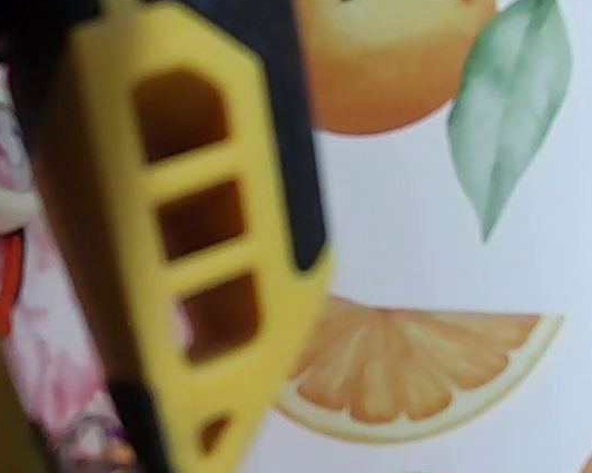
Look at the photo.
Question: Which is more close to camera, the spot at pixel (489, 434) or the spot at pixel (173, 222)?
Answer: spot at pixel (173, 222)

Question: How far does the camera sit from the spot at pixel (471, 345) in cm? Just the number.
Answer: 66

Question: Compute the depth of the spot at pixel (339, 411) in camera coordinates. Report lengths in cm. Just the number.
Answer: 70

